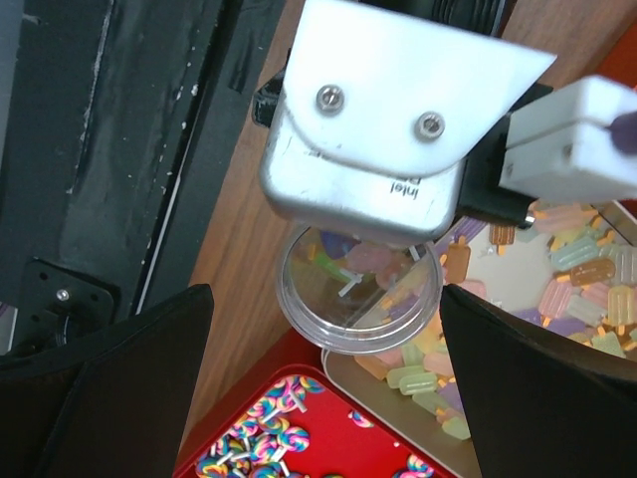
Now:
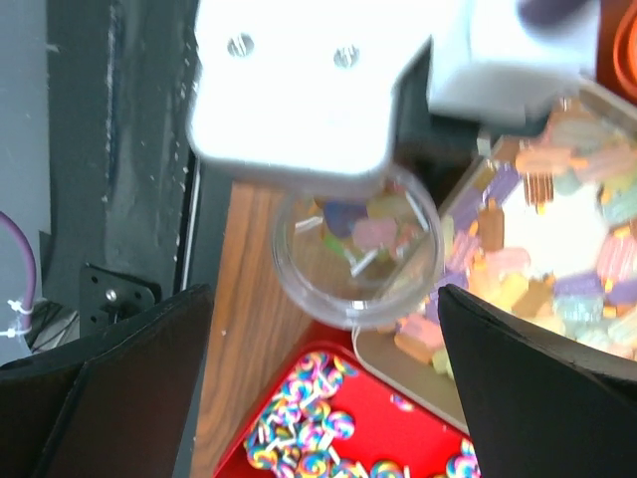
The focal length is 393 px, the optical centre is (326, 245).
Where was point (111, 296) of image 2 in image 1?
[63, 295]
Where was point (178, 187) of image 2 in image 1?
[158, 190]
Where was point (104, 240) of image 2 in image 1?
[60, 234]
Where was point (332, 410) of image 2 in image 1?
[290, 425]
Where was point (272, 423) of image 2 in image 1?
[226, 437]
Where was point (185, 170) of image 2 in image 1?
[168, 174]
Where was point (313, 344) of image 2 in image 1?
[291, 365]
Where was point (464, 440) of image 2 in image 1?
[412, 455]
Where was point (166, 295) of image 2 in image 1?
[126, 299]
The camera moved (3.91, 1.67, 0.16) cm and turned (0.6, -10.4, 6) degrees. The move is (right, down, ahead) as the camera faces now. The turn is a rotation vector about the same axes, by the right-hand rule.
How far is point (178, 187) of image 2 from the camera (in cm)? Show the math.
Same point in image 1: (158, 190)
Lens distortion: small
Corrected for the turn = (158, 190) rotated by (-0.6, 10.4, -6) degrees = (233, 210)
Disparity in x = 233 - 178 = 55 px
Pixels from centre = 233 - 326 = -93 px
Depth = (focal length · move right - pixels from centre · move ahead) / disparity = (393 · 3.91 - (-93) · 0.16) / 55 = (1536.63 - (-14.88)) / 55 = 1551.51 / 55 = 28.2 cm
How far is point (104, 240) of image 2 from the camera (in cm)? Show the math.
Same point in image 1: (60, 234)
Lens distortion: small
Corrected for the turn = (60, 234) rotated by (-0.6, 10.4, -6) degrees = (154, 261)
Disparity in x = 154 - 104 = 50 px
Pixels from centre = 154 - 326 = -172 px
Depth = (focal length · move right - pixels from centre · move ahead) / disparity = (393 · 3.91 - (-172) · 0.16) / 50 = (1536.63 - (-27.52)) / 50 = 1564.15 / 50 = 31.3 cm
